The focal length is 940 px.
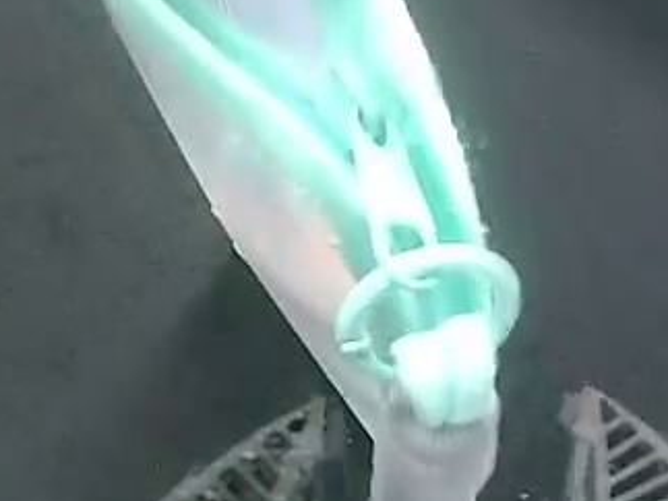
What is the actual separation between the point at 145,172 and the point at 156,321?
0.060m

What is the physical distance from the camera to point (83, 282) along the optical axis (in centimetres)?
32.0

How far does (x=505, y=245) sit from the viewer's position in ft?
1.190

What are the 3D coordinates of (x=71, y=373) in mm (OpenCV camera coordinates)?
(-82, 39, 303)

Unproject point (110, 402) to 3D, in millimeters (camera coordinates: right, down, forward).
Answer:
(-69, 48, 301)

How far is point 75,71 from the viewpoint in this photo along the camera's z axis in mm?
365

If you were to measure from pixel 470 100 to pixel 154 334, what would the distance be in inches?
6.73

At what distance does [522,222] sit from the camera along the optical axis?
0.370 metres

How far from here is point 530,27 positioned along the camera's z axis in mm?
432

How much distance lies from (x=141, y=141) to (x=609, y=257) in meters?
0.186

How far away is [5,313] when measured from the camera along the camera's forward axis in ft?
1.016

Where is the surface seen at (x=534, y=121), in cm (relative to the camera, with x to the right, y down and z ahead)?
(8.6, -5.6, 40.1)

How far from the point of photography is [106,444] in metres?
0.293

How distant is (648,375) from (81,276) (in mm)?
206

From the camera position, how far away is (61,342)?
308mm

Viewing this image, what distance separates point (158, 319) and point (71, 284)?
3.0 cm

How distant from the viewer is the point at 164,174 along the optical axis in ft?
1.144

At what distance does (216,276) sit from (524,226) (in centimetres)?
12.4
